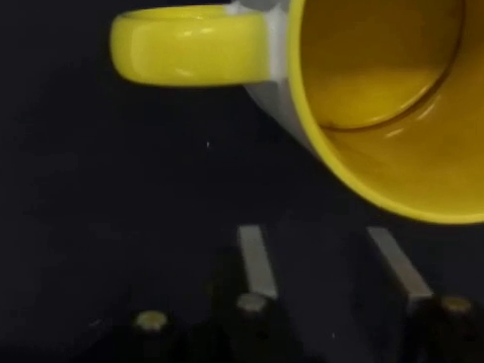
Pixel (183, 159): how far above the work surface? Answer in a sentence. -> Its height is 0.0 inches.
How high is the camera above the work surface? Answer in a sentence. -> It's 9.3 inches up.
